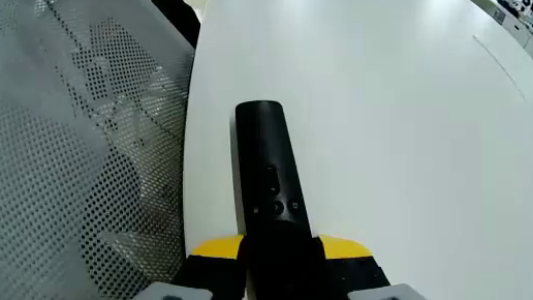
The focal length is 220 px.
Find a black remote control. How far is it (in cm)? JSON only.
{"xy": [284, 257], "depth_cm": 10.6}
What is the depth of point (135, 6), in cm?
15.7
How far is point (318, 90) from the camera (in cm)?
19.4
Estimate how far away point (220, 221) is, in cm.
13.1
